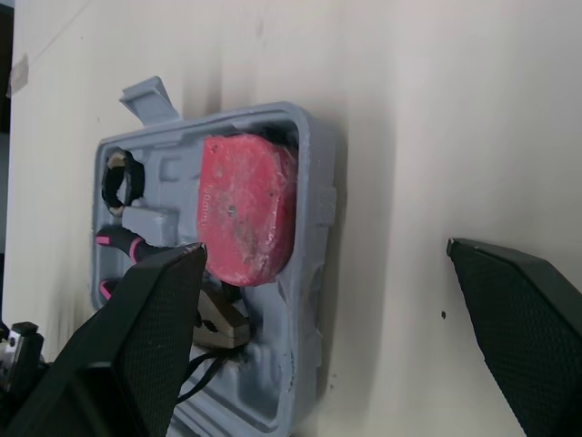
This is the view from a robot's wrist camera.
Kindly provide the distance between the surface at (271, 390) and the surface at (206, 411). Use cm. Roughly 5.1 centimeters in a straight line.
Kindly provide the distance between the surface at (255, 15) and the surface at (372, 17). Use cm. Roughly 7.1 centimeters in a straight line.
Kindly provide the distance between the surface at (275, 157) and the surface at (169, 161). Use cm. Roughly 10.6 centimeters in a straight line.
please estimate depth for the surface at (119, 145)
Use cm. I'd estimate 24.0 centimeters.
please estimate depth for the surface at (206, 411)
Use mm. Somewhere near 174 millimeters.
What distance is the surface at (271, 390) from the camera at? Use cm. The depth is 14.4 centimeters.
